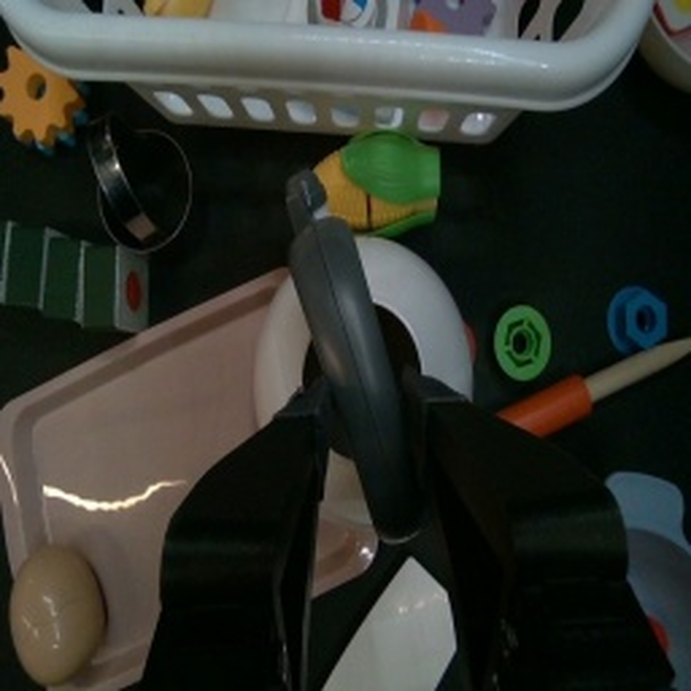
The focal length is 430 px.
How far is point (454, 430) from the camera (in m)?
0.10
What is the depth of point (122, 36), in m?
0.16
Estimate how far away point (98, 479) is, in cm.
25.6
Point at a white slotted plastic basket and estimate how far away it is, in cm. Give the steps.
Pixel: (228, 68)
Endpoints: (58, 71), (619, 71)
Apparent size = 619 - 58 = 561 px
Actual size ~ 22.2 cm
Depth = focal length * actual size / apparent size = 430 * 22.2 / 561 = 17.0 cm
